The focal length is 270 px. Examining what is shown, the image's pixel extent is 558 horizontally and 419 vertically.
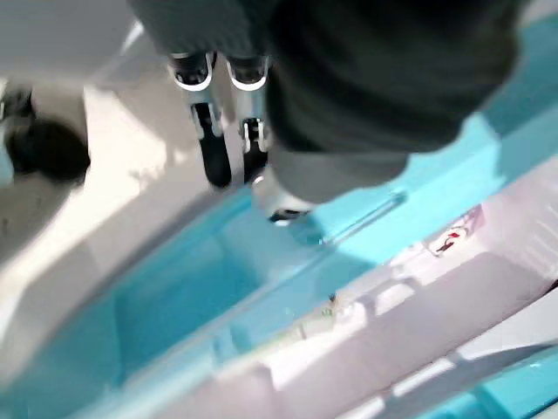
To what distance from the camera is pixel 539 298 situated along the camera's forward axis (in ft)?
0.943

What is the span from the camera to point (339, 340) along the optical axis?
365 millimetres

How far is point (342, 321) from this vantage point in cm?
35.2

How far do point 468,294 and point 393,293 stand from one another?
82 millimetres

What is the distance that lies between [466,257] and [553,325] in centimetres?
9.7

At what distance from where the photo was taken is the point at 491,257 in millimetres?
327

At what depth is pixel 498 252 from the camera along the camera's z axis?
0.325 m

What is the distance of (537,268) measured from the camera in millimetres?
303

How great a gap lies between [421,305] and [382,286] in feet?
0.196

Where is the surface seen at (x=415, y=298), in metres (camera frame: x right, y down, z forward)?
(0.179, 0.085, 0.346)

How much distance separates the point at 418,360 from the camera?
0.312m

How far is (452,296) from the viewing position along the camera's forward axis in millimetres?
329

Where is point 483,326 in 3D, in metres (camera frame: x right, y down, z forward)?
(0.231, 0.104, 0.301)

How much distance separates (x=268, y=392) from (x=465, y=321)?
0.853ft

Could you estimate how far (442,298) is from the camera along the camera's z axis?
1.095ft

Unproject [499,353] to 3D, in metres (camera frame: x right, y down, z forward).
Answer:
(0.225, 0.122, 0.272)

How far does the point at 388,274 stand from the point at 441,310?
81mm
